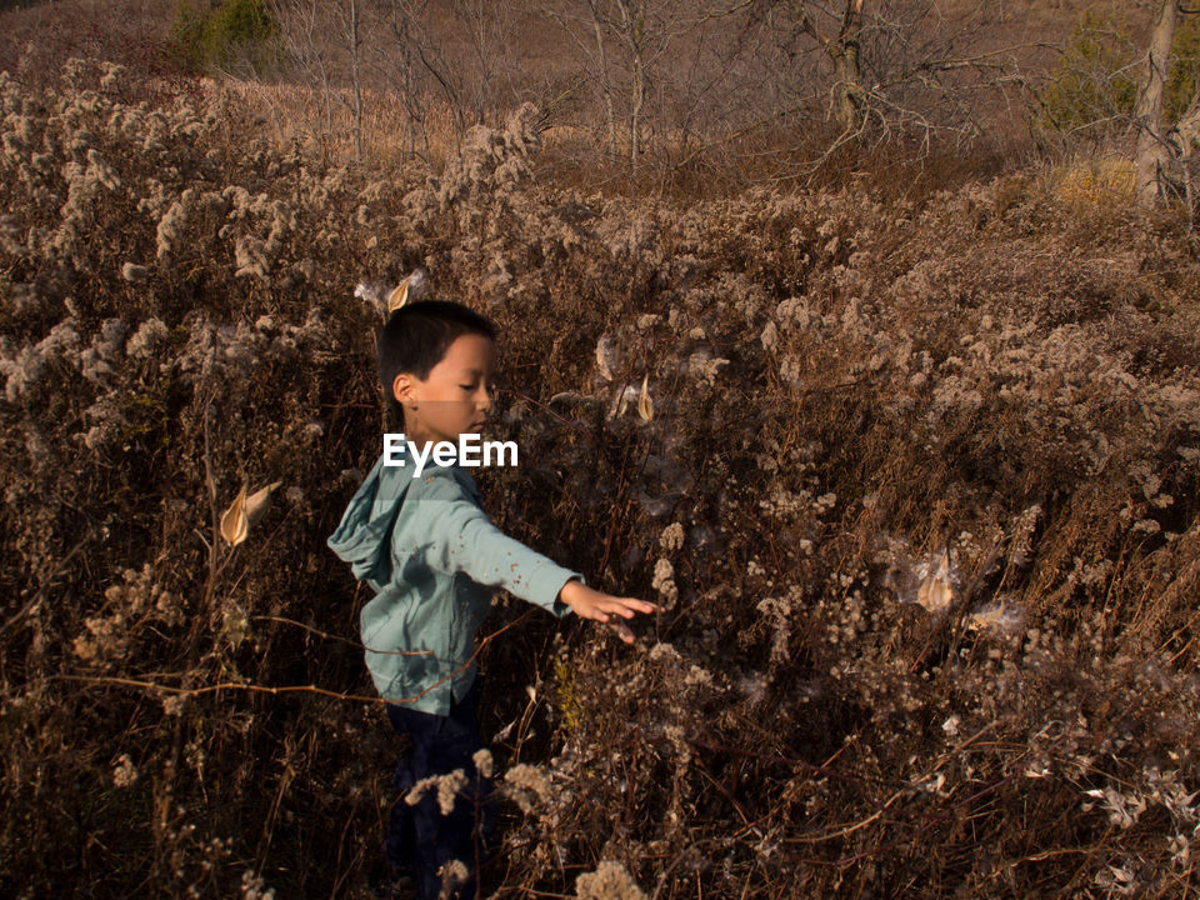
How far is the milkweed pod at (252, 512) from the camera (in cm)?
157.2
